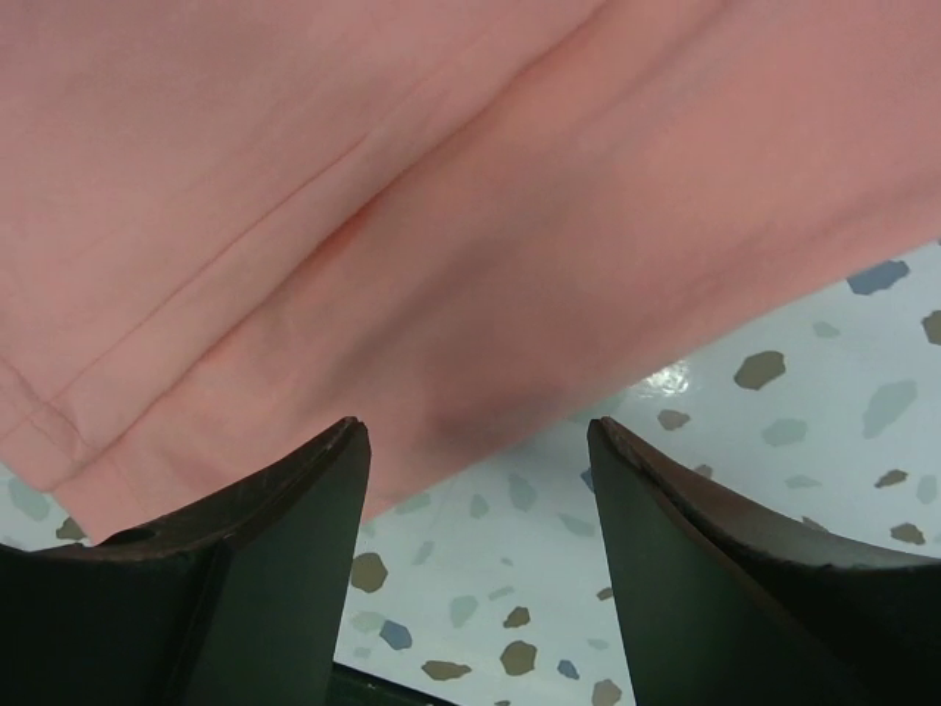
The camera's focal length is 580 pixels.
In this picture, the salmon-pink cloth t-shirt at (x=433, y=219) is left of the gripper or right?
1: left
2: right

1: left

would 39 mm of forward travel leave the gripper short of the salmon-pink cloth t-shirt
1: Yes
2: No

1: Yes

